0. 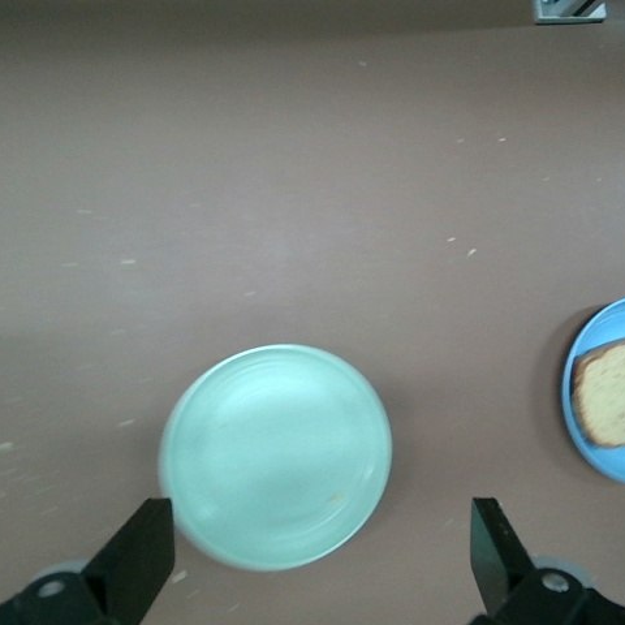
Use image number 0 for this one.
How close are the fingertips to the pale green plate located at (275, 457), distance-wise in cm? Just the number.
31.4
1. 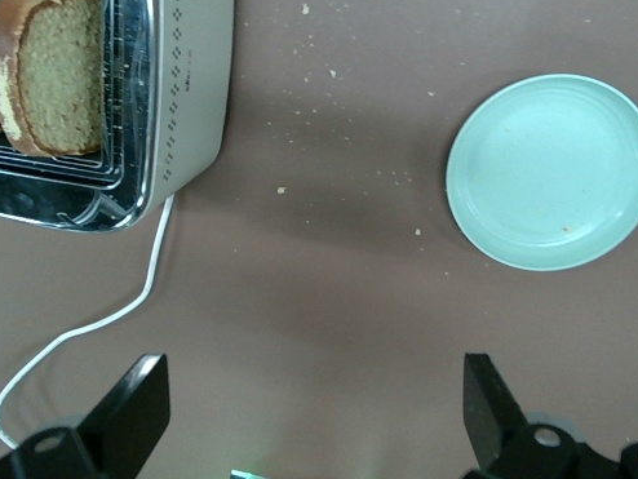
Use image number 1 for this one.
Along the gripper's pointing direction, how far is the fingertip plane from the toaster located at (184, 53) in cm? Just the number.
21.4
